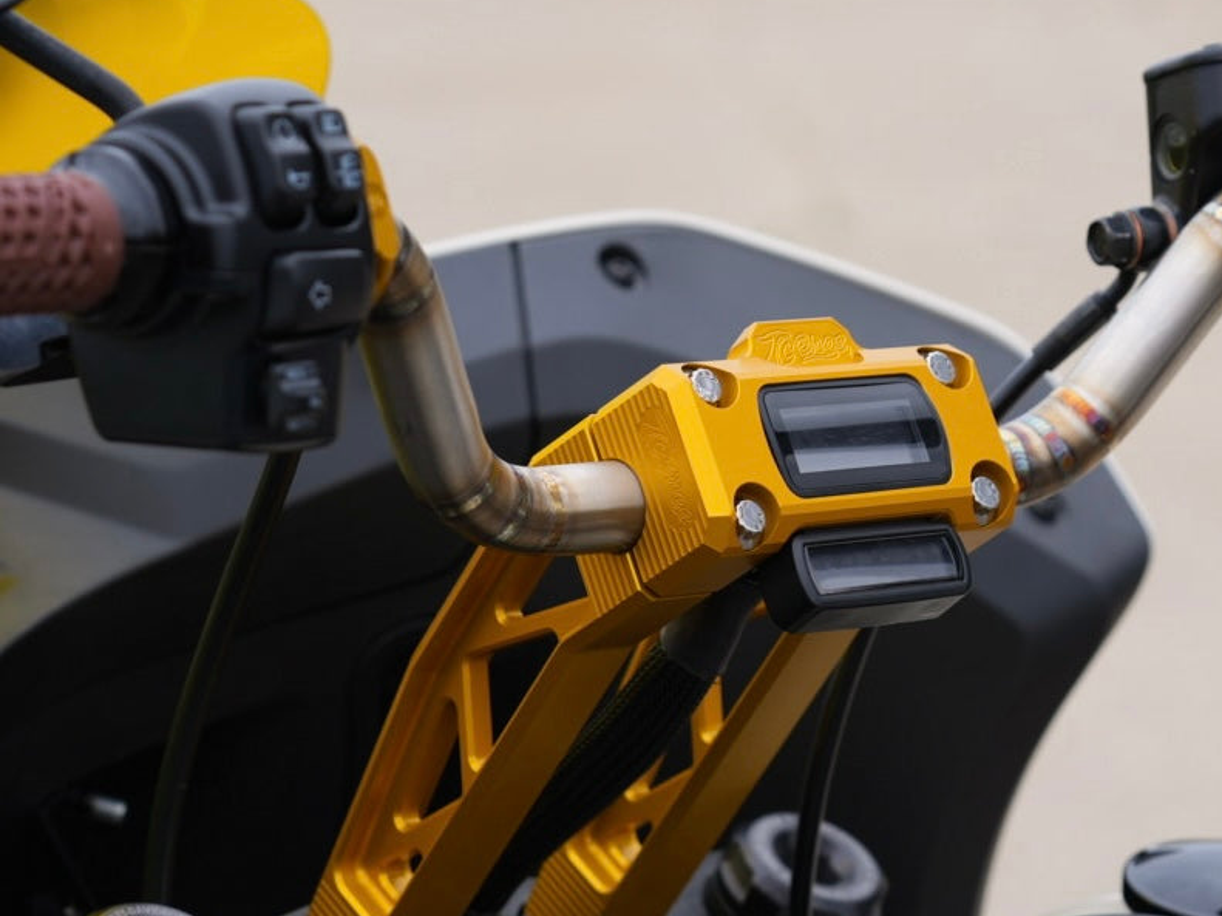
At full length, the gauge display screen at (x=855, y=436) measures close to 0.2 feet.
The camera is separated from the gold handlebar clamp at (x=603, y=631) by 4.0 feet.
